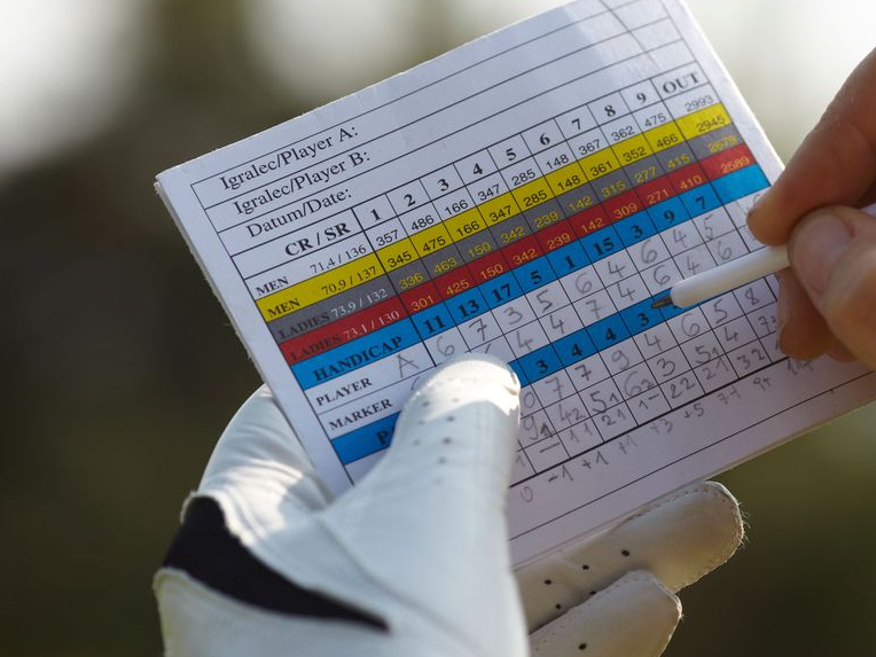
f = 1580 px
Which one is farther, camera-wise: the golf scorecard or the white glove near (415, 581)?
The golf scorecard
